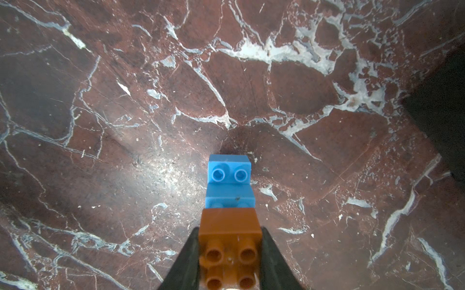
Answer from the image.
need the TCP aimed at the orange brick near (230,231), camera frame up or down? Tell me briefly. Up in the wrist-cam view.
